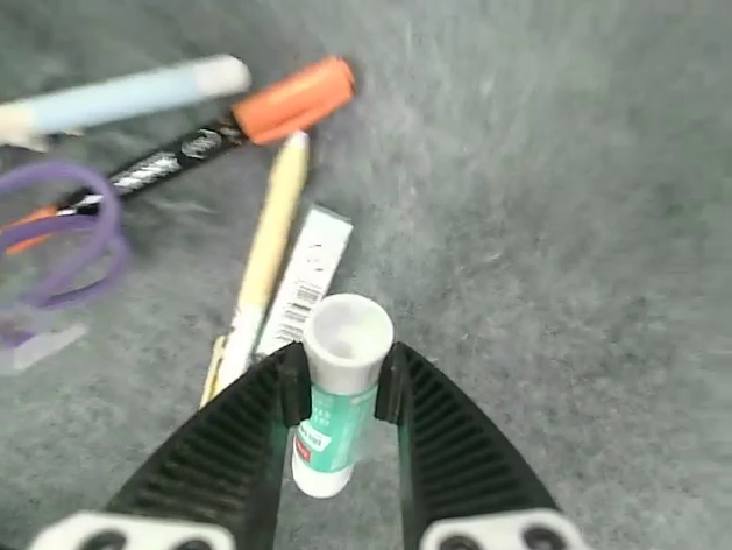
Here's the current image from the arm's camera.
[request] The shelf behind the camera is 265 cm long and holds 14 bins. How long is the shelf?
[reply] 265 cm
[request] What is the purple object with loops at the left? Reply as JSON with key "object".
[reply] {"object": "scissors"}
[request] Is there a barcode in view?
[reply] Yes, there is a barcode on the small white item.
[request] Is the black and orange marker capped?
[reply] Yes, its orange cap is on.
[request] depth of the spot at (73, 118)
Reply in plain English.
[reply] It's roughly 17.9cm from the lens.
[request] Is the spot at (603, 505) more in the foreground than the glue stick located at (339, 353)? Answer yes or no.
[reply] No.
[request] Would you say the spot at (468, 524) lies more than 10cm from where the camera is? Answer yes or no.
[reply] No.
